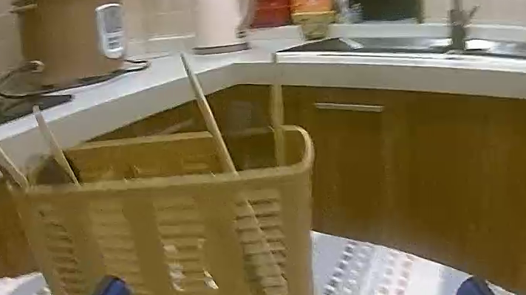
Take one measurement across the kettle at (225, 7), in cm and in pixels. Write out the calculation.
True span ~ 17.2 cm
Edges: (193, 9), (255, 7)
Apparent span = sqrt((255 - 193)**2 + (9 - 7)**2) = 62 px
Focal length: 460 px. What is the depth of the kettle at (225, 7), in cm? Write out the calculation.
Depth = focal length * true span / apparent span = 460 * 17.2 / 62 = 127.6 cm
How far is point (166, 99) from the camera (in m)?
0.796
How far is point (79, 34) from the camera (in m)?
0.868
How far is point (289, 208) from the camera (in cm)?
24.3
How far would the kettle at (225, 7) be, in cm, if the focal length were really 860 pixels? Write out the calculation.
Depth = focal length * true span / apparent span = 860 * 17.2 / 62 = 238.6 cm
